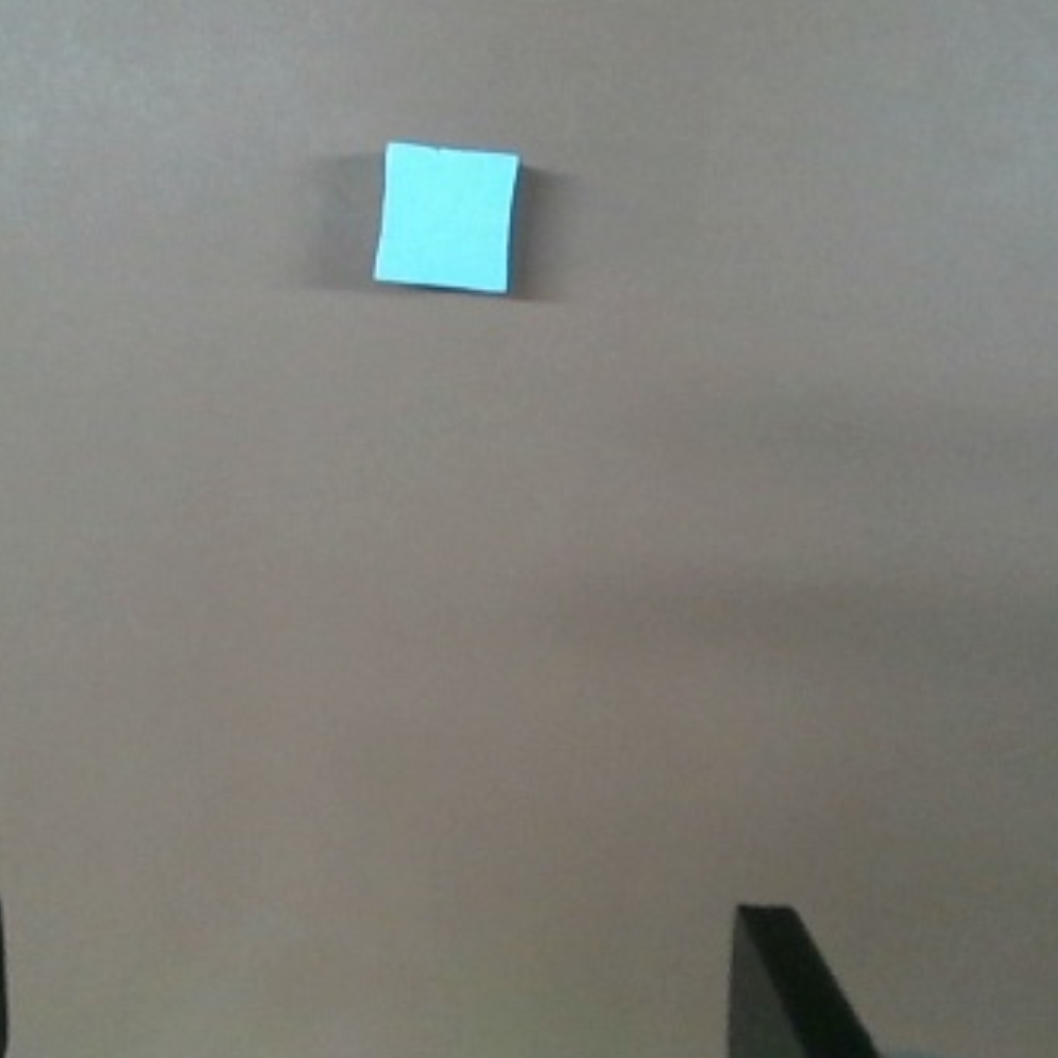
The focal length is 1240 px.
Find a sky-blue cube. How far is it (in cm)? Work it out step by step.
Position in the image: (447, 208)
Endpoints: (440, 285), (454, 151)
Size in pixels = sqrt((454 - 440)^2 + (285 - 151)^2) = 135 px
Actual size ≈ 5.9 cm
Depth = focal length * actual size / size in pixels = 1240 * 5.9 / 135 = 54.2 cm
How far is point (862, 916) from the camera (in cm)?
67.9
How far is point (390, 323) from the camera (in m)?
0.616
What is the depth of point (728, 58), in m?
0.585
